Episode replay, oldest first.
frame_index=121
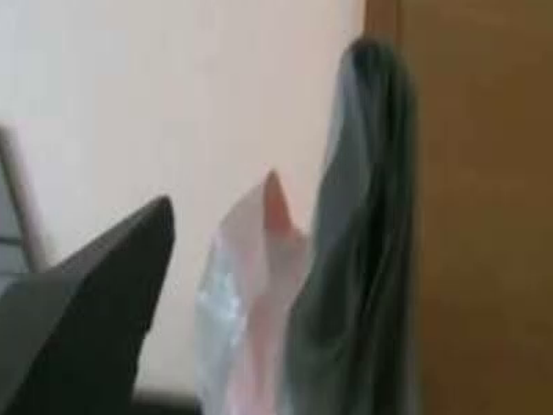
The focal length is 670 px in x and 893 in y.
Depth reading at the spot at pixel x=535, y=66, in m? 0.213 m.
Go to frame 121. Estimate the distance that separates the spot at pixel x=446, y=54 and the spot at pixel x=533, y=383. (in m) 0.091 m.
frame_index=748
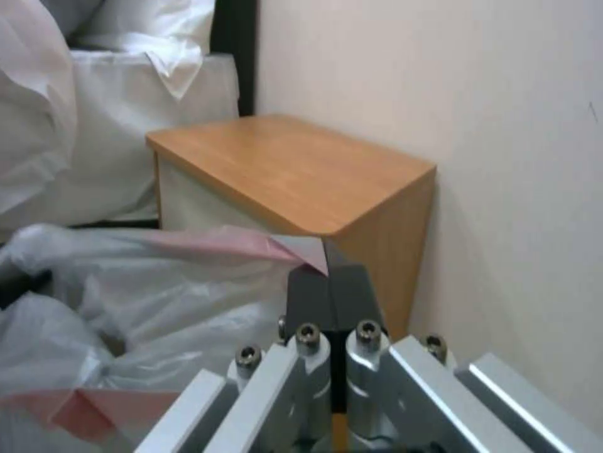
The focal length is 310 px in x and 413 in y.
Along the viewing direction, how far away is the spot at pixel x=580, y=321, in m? 0.458 m.
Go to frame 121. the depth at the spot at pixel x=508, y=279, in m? 0.170 m.
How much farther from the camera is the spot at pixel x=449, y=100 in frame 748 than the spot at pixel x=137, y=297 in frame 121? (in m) 0.396 m.
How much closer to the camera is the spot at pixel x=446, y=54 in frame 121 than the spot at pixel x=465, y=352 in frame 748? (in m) 0.371 m.
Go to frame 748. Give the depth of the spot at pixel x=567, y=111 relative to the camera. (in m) 0.417 m.
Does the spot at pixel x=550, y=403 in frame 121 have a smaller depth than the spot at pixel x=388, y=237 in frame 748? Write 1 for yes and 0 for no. 1
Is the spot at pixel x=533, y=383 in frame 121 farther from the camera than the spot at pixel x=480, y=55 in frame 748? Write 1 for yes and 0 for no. 0
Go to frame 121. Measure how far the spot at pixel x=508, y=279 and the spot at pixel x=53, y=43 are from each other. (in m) 0.345 m.
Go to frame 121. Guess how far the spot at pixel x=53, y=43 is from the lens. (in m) 0.438 m.
